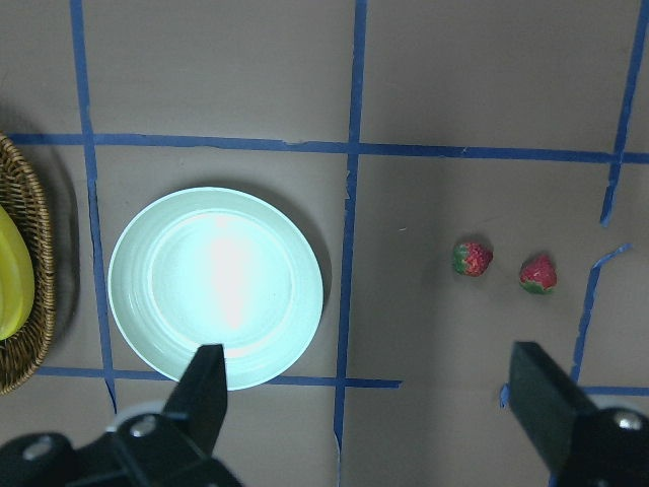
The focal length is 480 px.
Q1. The strawberry at 472,258 width? Give it in metres. Answer in JSON.
A1. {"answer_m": 0.034}

